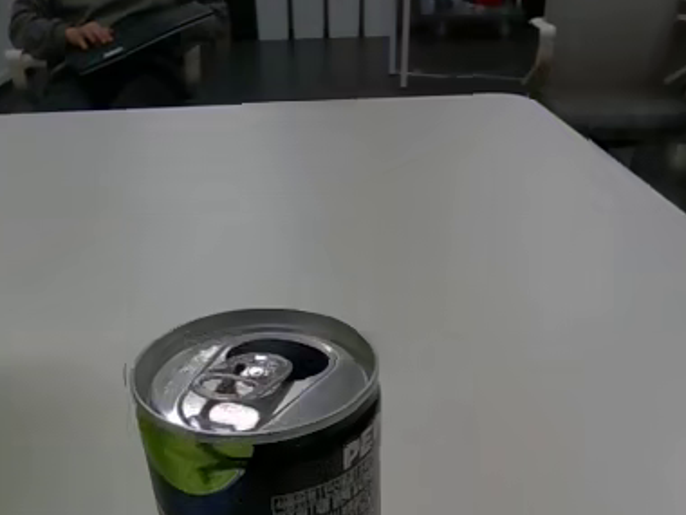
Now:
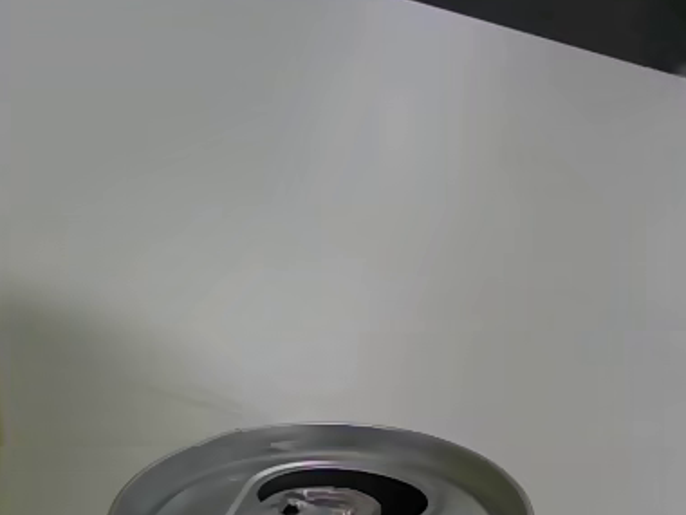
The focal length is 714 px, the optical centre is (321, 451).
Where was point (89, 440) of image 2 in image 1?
[14, 448]
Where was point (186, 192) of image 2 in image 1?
[41, 263]
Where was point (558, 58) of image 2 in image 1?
[330, 107]
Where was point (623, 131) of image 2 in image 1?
[404, 134]
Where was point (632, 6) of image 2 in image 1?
hidden
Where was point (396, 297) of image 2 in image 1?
[261, 278]
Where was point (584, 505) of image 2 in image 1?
[489, 360]
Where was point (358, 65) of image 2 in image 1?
[162, 150]
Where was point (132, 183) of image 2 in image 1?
out of view
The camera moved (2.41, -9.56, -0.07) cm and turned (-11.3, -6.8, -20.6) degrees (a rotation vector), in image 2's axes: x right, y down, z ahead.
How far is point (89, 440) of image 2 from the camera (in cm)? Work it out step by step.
Same point in image 1: (14, 448)
Lens distortion: small
Without the rotation = (14, 448) rotated by (11.3, 6.8, 20.6) degrees = (145, 218)
Shift in y = 218 − 440 = -222 px
Pixels from centre = 218 − 451 = -233 px
Depth = (focal length × move down − pixels from centre × move ahead) ÷ shift = (714 × (-9.56) − (-233) × (-0.07)) ÷ (-222) = (-6825.84 − 16.31) ÷ (-222) = -6842.15 ÷ (-222) = 30.8 cm
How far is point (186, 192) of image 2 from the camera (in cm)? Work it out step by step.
Same point in image 1: (41, 263)
Lens distortion: small
Without the rotation = (41, 263) rotated by (11.3, 6.8, 20.6) degrees = (227, 35)
Shift in y = 35 − 192 = -157 px
Pixels from centre = 35 − 451 = -416 px
Depth = (focal length × move down − pixels from centre × move ahead) ÷ shift = (714 × (-9.56) − (-416) × (-0.07)) ÷ (-157) = (-6825.84 − 29.12) ÷ (-157) = -6854.96 ÷ (-157) = 43.7 cm
